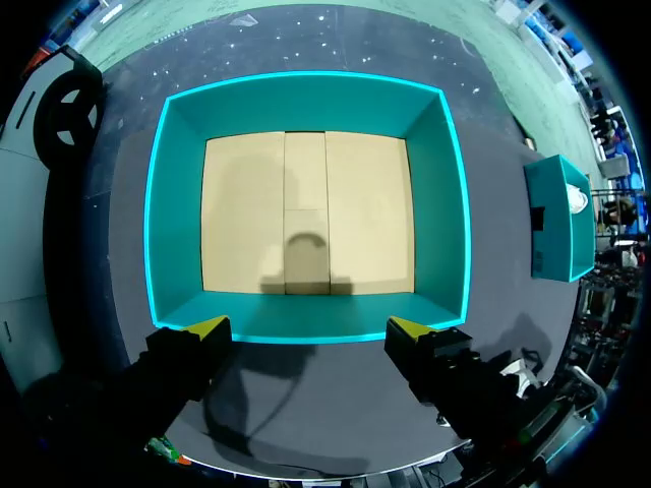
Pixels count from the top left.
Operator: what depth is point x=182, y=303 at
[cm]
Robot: 25.4 centimetres
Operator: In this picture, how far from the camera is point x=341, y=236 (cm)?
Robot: 32.9 centimetres
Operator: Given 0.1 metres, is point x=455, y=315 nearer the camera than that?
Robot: no
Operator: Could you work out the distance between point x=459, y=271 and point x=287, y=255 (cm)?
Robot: 24.1 centimetres
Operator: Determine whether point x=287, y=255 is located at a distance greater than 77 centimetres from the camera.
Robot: no
